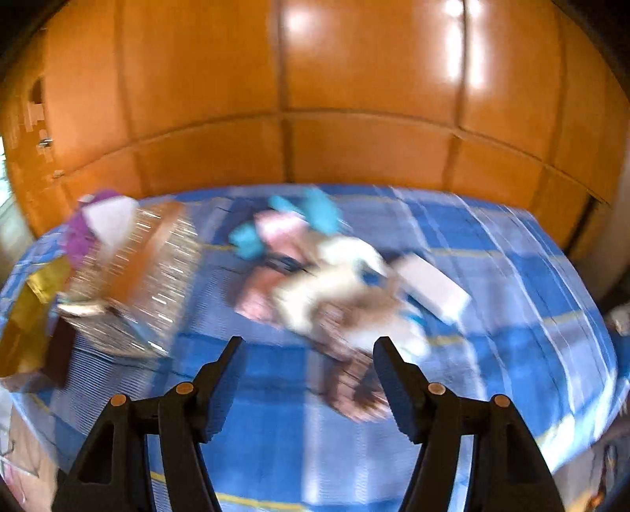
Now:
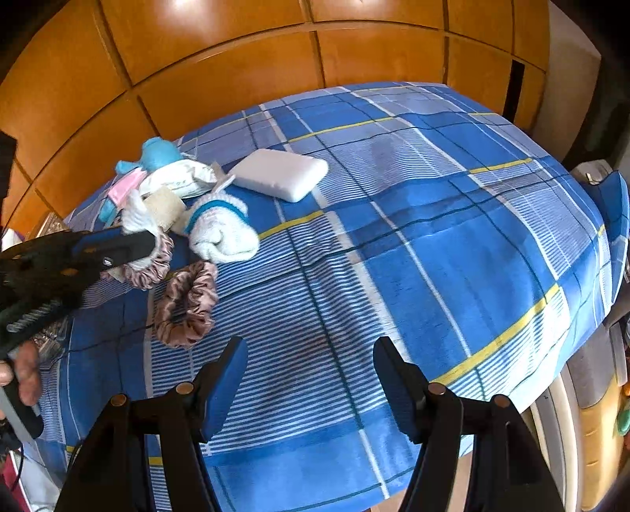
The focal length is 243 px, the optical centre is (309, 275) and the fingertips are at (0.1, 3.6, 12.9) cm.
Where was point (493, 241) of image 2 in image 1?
[547, 383]
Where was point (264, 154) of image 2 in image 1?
[423, 267]
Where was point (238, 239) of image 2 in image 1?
[414, 345]
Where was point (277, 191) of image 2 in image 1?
[432, 307]
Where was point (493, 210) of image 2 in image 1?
[551, 359]
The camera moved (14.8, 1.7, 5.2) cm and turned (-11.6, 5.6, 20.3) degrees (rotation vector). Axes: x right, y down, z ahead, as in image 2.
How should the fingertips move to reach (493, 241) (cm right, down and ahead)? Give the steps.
Match in image 1: (547, 383)
Lens distortion: too large to triangulate
Depth by eye ~ 15.9 cm
Right of the camera ~ 15.4 cm
Down from the camera ~ -2.8 cm
From the fingertips = (right, down, depth) - fingertips = (15.4, -2.8, 15.9) - (0.1, 3.6, 12.9) = (15.3, -6.4, 3.0) cm
Between the fingers? no
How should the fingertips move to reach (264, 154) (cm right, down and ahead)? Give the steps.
Match in image 1: (423, 267)
Lens distortion: too large to triangulate
Depth by eye ~ 24.5 cm
Right of the camera ~ -5.0 cm
Down from the camera ~ -13.5 cm
From the fingertips = (right, down, depth) - fingertips = (-5.0, -13.5, 24.5) - (0.1, 3.6, 12.9) = (-5.1, -17.1, 11.6) cm
Between the fingers? no
